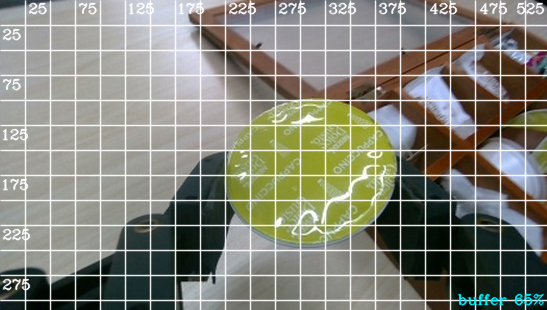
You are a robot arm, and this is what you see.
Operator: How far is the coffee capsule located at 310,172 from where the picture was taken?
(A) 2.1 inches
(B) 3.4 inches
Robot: B
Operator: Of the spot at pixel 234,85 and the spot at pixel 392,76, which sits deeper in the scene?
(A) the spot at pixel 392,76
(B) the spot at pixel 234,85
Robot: B
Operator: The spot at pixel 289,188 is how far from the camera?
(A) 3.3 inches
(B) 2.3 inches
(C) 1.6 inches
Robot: A
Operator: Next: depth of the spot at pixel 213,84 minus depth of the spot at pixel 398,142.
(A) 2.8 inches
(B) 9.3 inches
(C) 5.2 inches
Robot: A
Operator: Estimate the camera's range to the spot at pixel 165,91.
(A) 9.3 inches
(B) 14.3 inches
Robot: A
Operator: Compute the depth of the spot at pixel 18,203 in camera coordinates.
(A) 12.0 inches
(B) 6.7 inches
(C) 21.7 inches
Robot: B
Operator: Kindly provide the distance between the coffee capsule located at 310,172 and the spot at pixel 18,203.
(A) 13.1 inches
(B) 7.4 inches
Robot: B
